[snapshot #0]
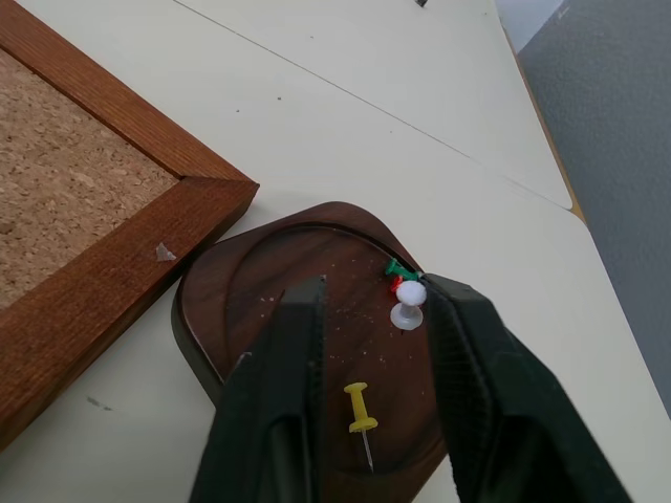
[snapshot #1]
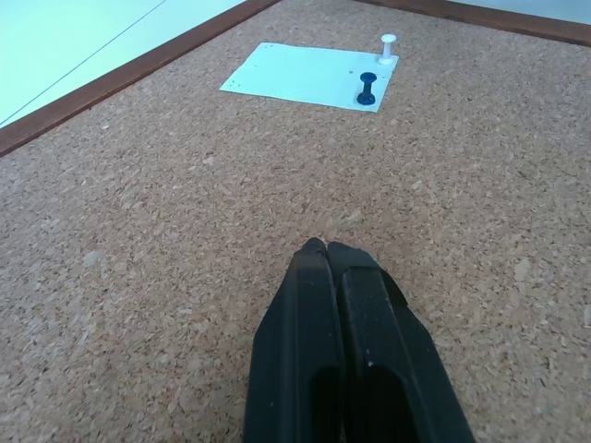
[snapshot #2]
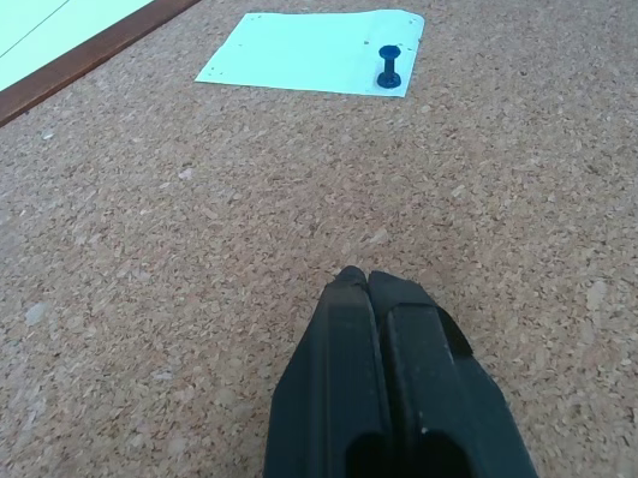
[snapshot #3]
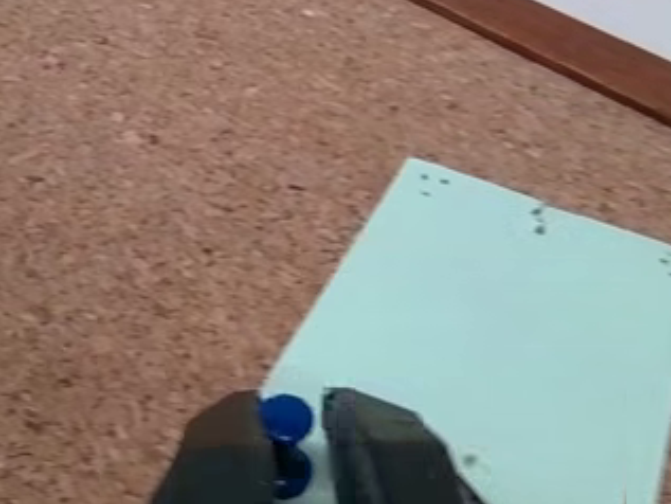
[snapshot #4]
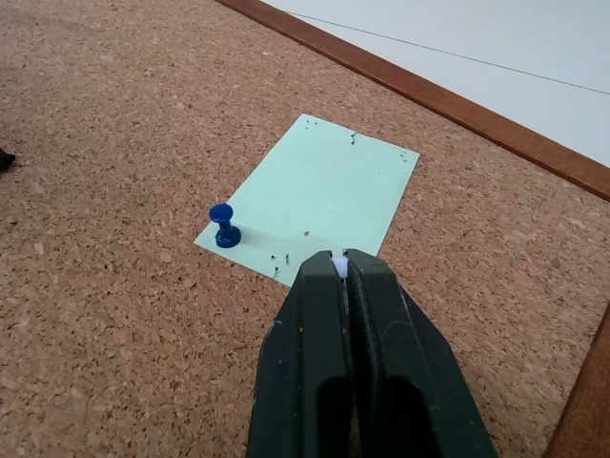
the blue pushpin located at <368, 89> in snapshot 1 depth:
15.4 centimeters.
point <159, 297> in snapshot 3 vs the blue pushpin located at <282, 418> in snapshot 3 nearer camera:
The blue pushpin located at <282, 418> in snapshot 3.
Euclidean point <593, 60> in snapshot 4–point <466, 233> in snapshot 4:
19.9 centimeters.
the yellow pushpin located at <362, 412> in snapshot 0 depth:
11.5 centimeters.
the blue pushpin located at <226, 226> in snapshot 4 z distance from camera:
10.6 centimeters.
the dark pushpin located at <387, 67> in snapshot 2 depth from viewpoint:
15.4 centimeters.
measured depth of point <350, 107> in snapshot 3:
16.2 centimeters.
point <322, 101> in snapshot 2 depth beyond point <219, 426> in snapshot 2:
6.3 centimeters.
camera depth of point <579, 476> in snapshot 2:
8.0 centimeters.
